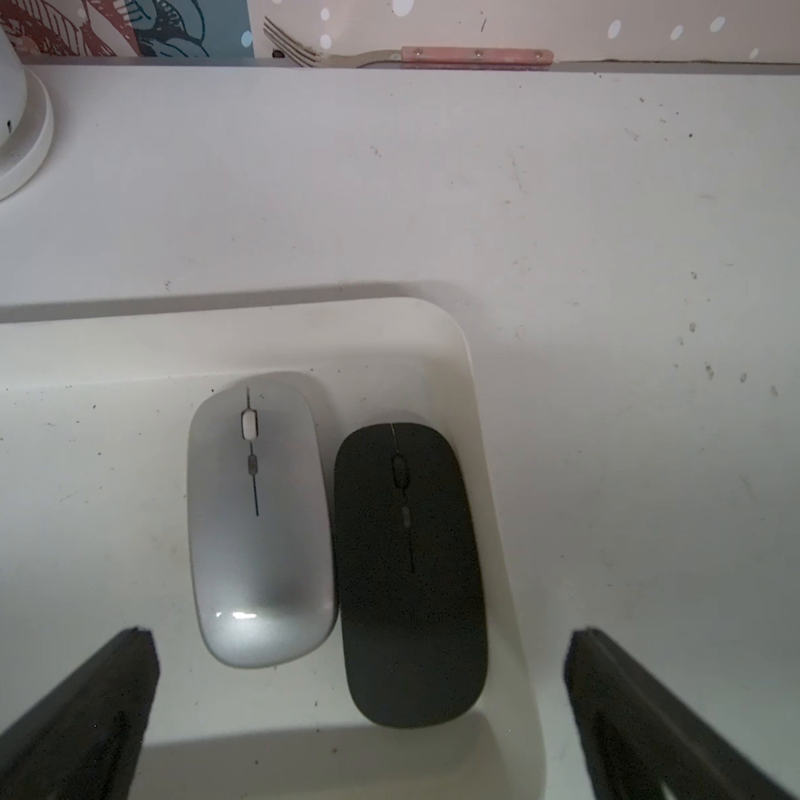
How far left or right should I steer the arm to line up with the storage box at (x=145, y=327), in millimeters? 97 millimeters left.
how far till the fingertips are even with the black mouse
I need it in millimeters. 66 millimeters.
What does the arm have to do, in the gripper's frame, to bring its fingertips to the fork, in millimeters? 36 millimeters right, 153 millimeters up, 357 millimeters forward.
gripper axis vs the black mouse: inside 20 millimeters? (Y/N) N.
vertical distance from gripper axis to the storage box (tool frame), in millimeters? 23 millimeters up.
